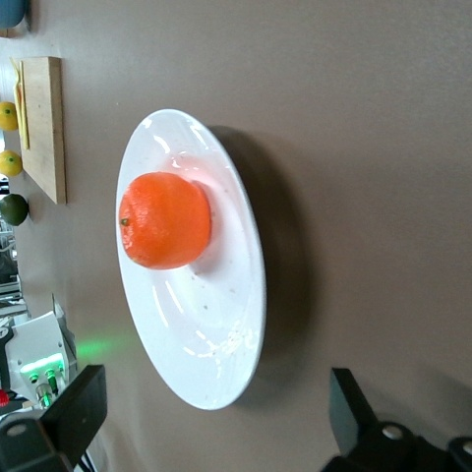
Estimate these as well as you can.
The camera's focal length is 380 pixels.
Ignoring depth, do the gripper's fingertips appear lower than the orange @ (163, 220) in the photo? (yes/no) yes
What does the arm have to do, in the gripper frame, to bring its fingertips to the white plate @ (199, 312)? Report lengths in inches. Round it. 1 in left, 1 in down, 6 in forward
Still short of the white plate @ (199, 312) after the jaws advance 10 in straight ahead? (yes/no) no
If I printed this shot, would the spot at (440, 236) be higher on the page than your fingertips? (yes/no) yes
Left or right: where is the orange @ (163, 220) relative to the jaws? left
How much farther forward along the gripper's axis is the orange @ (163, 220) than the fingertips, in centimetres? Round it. 10 cm
